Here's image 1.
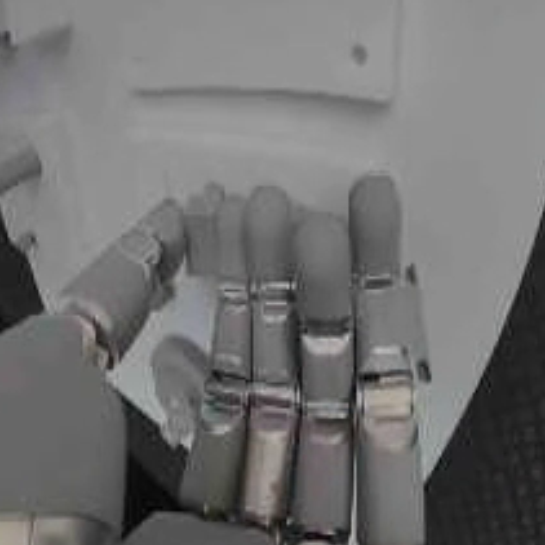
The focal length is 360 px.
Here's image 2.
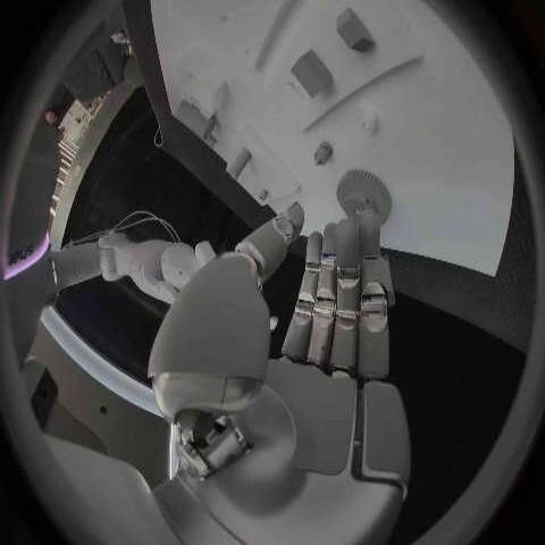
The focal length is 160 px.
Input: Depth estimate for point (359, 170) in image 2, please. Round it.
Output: 12 cm
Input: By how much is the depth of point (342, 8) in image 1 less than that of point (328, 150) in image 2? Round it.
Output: 3 cm
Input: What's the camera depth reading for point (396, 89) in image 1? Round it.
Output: 10 cm
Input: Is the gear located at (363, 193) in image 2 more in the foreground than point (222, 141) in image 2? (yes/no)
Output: yes
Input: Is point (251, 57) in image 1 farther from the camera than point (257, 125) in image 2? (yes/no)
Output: no
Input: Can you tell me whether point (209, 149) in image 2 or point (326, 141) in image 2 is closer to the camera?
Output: point (326, 141) in image 2
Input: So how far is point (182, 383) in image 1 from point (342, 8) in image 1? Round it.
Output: 18 cm
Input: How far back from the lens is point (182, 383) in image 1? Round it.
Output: 20 cm
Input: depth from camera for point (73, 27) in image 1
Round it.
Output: 14 cm
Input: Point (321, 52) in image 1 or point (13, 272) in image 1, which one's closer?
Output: point (321, 52) in image 1
